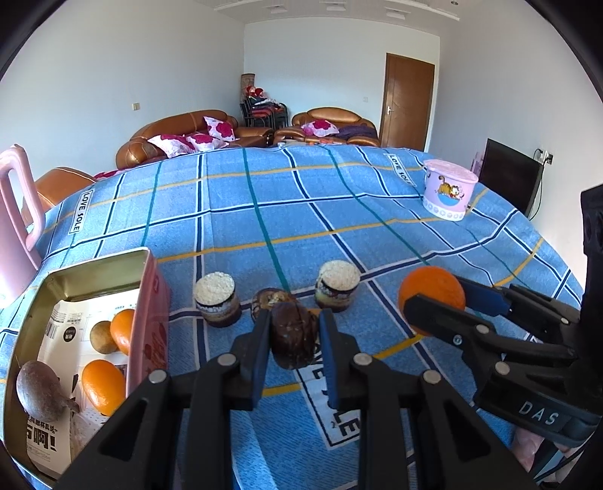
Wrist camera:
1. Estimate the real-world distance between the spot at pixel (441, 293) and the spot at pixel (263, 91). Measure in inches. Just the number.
176.2
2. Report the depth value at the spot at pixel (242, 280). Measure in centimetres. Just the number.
20.9
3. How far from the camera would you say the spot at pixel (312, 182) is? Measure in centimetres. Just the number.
36.1
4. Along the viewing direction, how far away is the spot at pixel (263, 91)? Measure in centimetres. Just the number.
334.5
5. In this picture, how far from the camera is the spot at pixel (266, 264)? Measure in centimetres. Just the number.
22.9
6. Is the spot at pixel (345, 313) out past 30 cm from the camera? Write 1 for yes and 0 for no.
0
